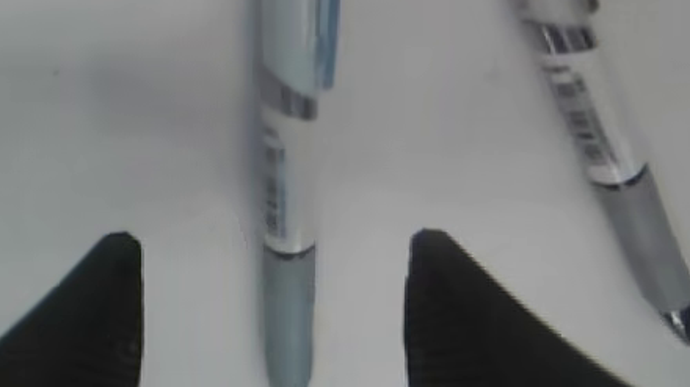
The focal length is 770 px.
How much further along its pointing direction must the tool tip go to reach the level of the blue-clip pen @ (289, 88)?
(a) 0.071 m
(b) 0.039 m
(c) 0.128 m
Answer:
b
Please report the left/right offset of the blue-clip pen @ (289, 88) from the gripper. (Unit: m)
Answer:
0.003 m to the right
